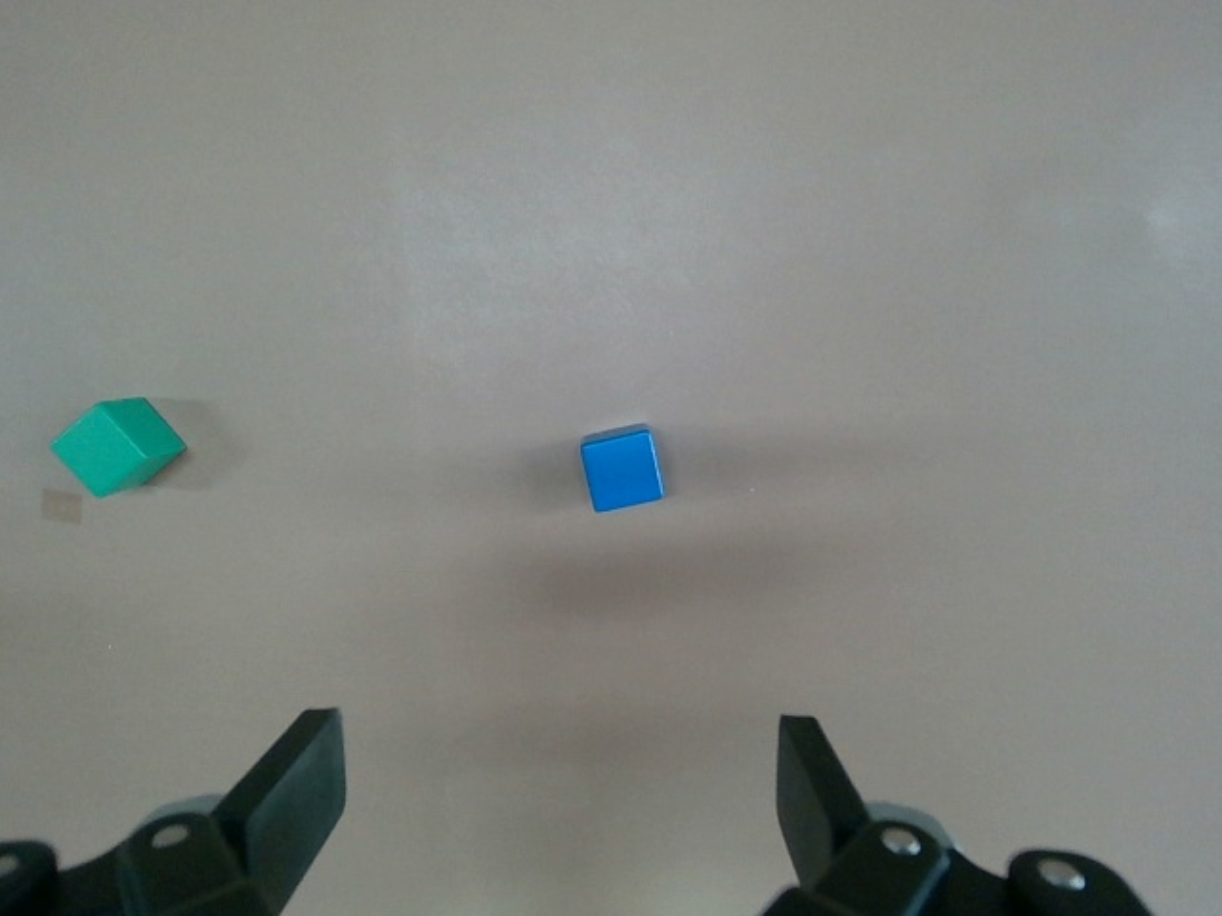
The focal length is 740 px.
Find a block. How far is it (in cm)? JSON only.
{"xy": [121, 443], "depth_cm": 50.2}
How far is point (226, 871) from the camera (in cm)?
10.4
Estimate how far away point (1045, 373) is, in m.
0.549
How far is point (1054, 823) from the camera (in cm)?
61.1
